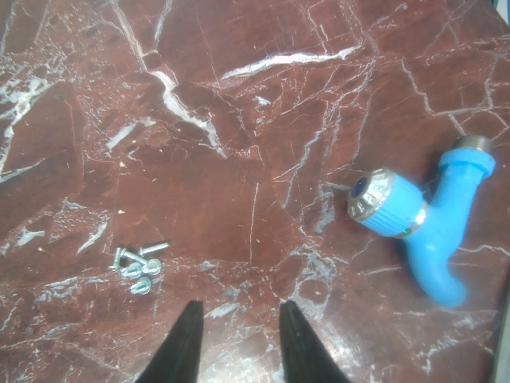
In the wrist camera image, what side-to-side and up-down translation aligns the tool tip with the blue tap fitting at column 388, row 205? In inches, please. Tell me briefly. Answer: I'd say 3.5 inches to the right and 0.8 inches up.
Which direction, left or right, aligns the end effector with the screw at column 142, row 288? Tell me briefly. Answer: Left!
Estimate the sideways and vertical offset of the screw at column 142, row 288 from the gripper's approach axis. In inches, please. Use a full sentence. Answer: The gripper should go 3.0 inches to the left and 2.0 inches down.
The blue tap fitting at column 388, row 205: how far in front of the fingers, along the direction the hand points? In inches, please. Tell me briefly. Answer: Roughly 2.0 inches.
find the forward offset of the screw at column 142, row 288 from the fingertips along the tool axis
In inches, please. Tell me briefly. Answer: That'd be 2.1 inches.
